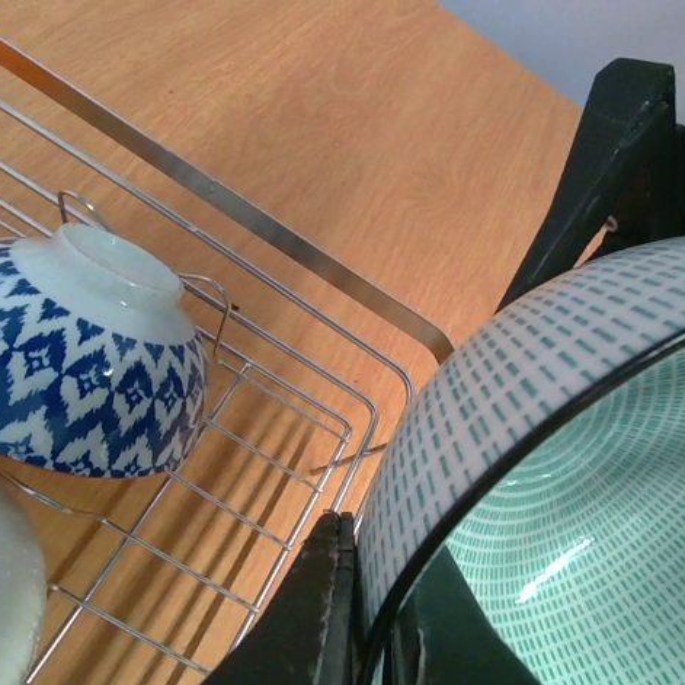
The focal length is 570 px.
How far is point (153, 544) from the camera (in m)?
0.26
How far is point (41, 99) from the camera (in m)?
0.35
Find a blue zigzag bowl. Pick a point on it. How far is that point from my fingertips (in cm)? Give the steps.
Where the fingertips would meet: pixel (374, 546), depth: about 9.5 cm
Blue zigzag bowl: pixel (57, 352), depth: about 17.6 cm
Forward = object depth - fingertip depth = 17.6 - 9.5 = 8.1 cm
Right of the fingertips: about -9.8 cm
Down from the fingertips: about -3.1 cm
Distance = sqrt(forward^2 + right^2 + down^2) = sqrt(8.1^2 + (-9.8)^2 + (-3.1)^2) = 13.1 cm
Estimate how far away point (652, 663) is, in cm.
12.1
